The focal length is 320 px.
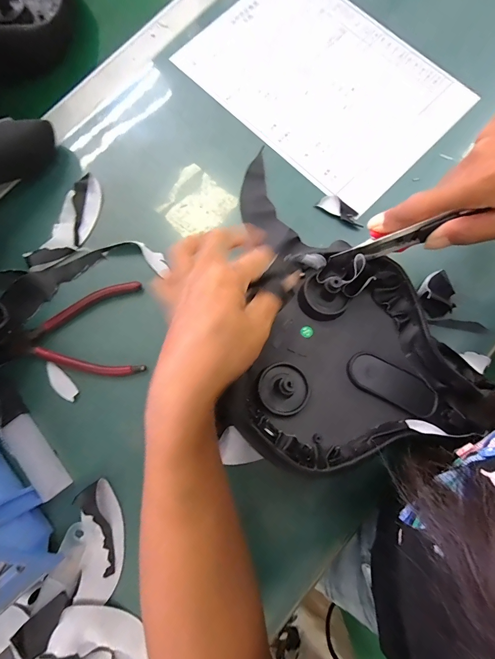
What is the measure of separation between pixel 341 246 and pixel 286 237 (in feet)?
0.188

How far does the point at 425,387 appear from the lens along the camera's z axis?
0.853 feet

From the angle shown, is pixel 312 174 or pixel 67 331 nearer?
pixel 67 331

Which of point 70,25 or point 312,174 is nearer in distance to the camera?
point 312,174

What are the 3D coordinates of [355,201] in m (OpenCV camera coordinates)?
(0.115, -0.137, 0.343)

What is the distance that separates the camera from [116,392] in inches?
12.25

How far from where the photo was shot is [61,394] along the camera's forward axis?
0.313m

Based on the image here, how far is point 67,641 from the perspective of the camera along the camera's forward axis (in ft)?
0.877

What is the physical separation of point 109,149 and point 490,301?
469 mm

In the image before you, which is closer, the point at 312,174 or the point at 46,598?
the point at 46,598

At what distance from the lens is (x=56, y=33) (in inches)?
17.66

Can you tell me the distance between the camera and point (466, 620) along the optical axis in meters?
0.121

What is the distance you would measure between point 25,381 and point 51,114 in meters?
0.313

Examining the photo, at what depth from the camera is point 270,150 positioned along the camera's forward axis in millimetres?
359

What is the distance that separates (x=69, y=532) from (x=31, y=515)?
36 mm

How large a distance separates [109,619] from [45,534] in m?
0.091

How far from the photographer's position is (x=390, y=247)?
10.24 inches

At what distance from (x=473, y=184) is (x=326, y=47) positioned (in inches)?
12.75

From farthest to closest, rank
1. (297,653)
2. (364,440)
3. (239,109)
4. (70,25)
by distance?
(297,653) > (70,25) > (239,109) > (364,440)

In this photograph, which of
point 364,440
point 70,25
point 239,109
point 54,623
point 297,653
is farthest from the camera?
point 297,653

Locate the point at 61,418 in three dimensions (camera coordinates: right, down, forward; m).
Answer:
(-0.180, 0.086, 0.310)

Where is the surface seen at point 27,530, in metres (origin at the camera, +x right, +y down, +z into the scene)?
(-0.183, 0.167, 0.266)

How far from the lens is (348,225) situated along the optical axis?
1.116 ft
